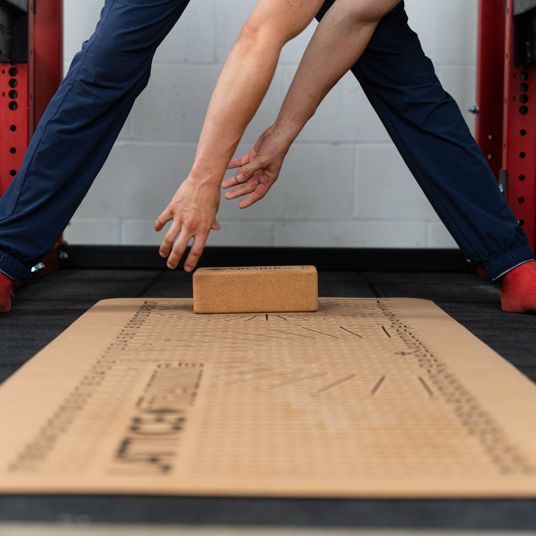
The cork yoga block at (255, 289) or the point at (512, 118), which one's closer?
The cork yoga block at (255, 289)
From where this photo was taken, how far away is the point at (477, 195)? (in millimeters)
Around 1703 millimeters
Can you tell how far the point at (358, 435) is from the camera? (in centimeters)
Around 107.9 centimeters
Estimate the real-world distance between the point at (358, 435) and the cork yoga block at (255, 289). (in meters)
Around 0.572 meters
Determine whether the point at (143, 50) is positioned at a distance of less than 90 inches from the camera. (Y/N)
Y
